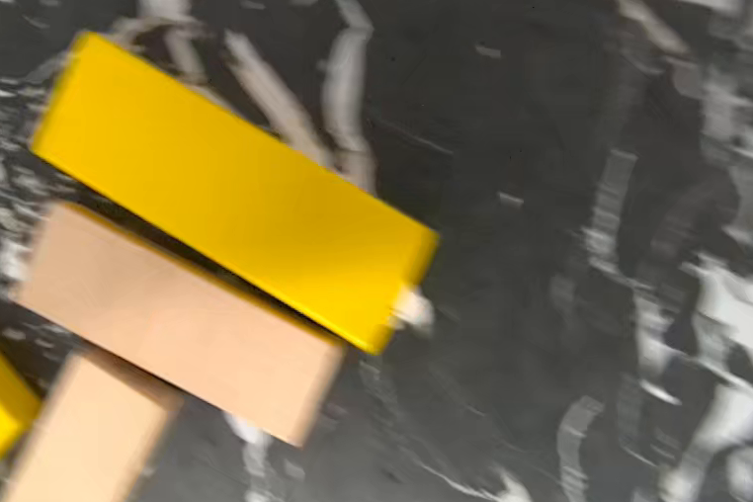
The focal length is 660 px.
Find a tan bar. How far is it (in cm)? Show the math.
Location: (105, 283)
Edge pixels: (34, 247), (323, 397)
Size in the image = sqrt((323 - 34)**2 + (397 - 247)**2) = 326 px
True size ~ 7.8 cm
Depth = focal length * true size / size in the image = 660 * 7.8 / 326 = 15.8 cm
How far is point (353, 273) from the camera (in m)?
0.155
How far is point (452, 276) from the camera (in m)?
0.169
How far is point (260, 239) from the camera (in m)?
0.156
